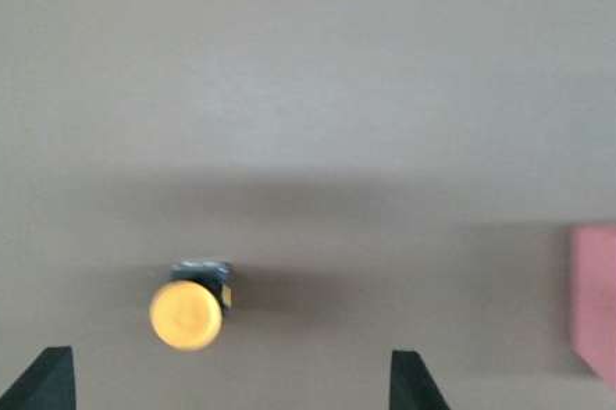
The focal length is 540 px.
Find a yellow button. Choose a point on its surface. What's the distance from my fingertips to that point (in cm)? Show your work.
Where the fingertips would meet: at (237, 364), depth ≈ 16.4 cm
Yellow button: at (184, 312), depth ≈ 30.4 cm
Ahead = object depth − fingertip depth = 30.4 − 16.4 = 14.0 cm
Right of the fingertips ≈ -4.0 cm
Down from the fingertips ≈ 2.1 cm
Distance = √(ahead² + right² + down²) = √(14.0² + (-4.0)² + 2.1²) = 14.7 cm
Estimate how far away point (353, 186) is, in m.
0.38
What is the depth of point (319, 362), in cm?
38.3
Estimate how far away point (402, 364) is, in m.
0.14
